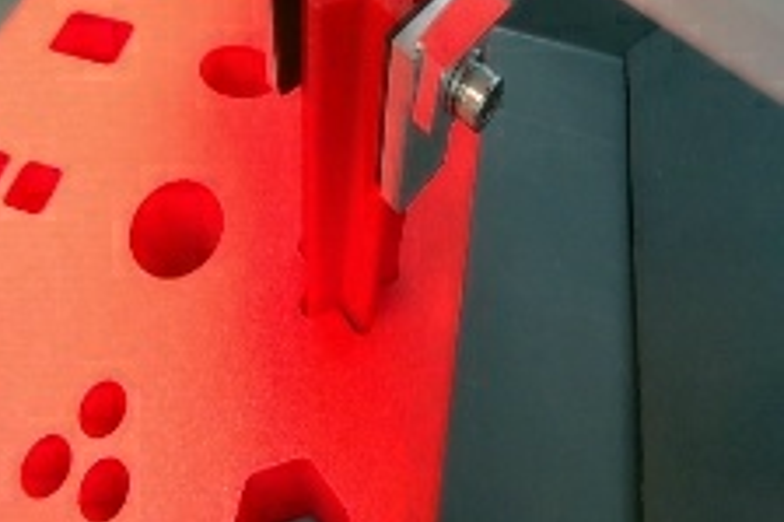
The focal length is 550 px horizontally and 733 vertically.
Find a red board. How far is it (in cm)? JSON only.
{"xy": [106, 376], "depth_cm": 18.2}
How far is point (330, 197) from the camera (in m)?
0.159
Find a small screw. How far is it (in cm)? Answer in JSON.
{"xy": [470, 92], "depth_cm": 10.9}
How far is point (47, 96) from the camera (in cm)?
24.2
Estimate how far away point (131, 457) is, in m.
0.169
